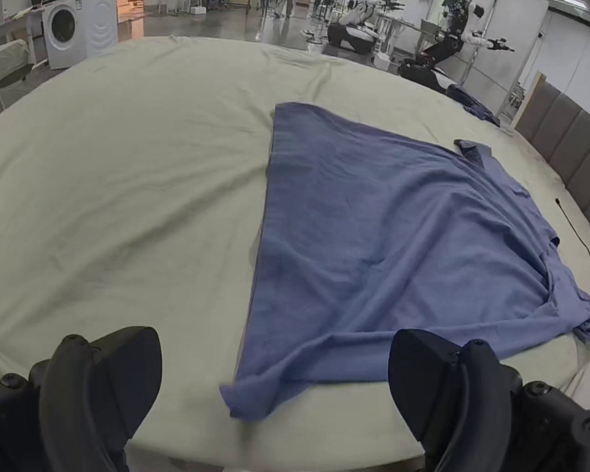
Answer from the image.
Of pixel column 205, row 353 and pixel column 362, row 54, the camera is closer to pixel column 205, row 353.
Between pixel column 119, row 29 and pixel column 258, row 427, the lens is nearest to pixel column 258, row 427.
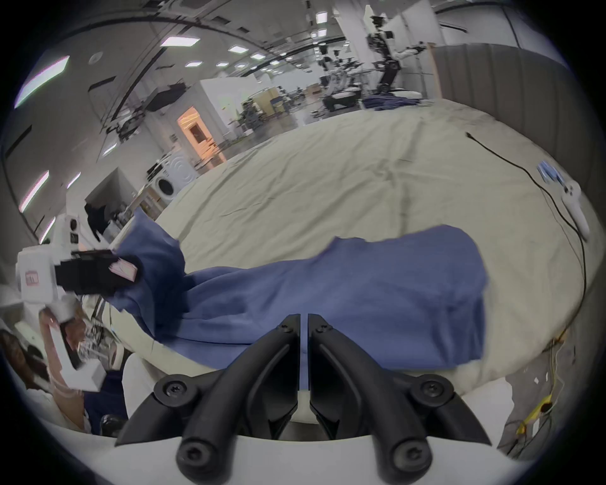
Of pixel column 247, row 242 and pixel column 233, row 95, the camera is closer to pixel column 247, row 242.
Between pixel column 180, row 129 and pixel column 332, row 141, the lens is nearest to pixel column 332, row 141.
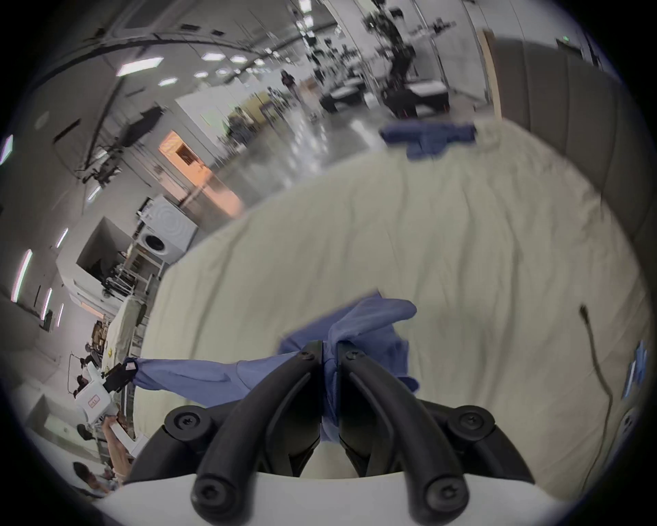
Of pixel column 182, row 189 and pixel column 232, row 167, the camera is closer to pixel column 232, row 167.
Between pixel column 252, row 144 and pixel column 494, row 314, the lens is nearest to pixel column 494, row 314.
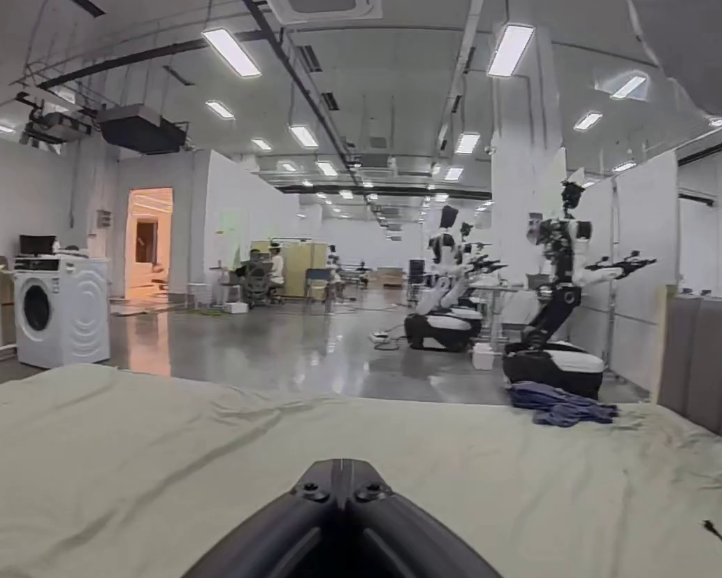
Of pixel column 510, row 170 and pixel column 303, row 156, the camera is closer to pixel column 510, row 170.
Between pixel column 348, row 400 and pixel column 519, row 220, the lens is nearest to pixel column 348, row 400.
